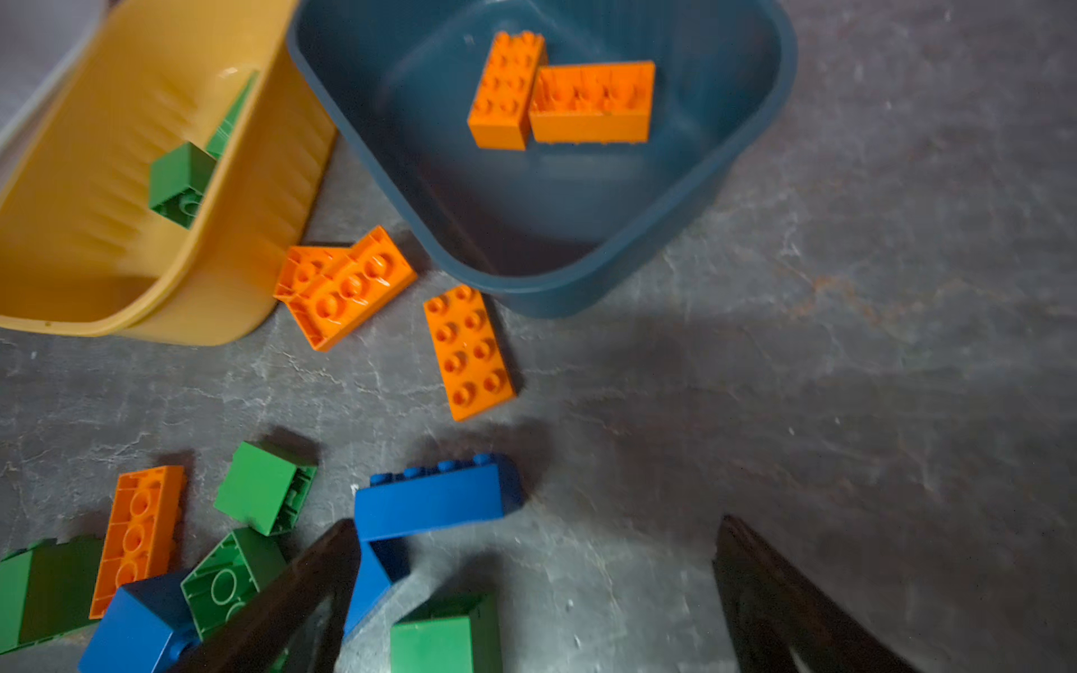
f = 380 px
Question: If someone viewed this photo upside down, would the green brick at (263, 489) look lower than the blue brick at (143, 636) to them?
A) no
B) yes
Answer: B

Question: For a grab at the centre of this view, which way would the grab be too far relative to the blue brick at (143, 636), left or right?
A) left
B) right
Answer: B

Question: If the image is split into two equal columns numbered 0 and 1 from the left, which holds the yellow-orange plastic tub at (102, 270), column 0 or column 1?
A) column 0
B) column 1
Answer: A

